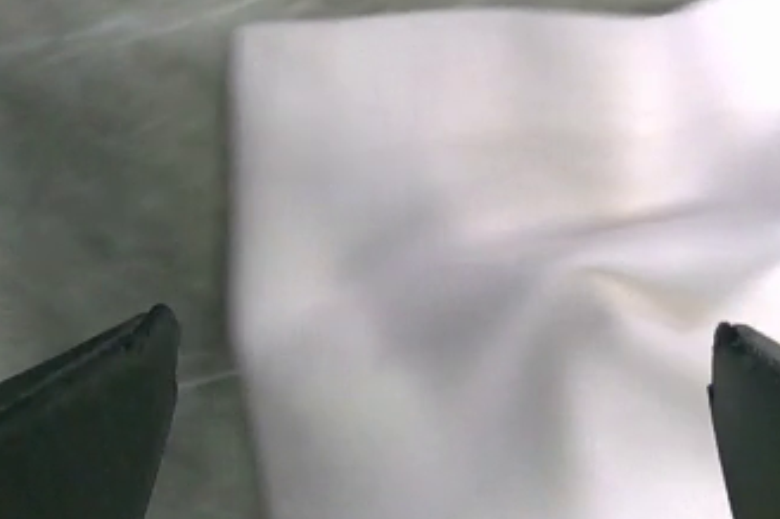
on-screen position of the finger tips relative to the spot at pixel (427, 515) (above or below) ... above
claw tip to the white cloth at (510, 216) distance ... 5.5 cm
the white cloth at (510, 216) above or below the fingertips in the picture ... above
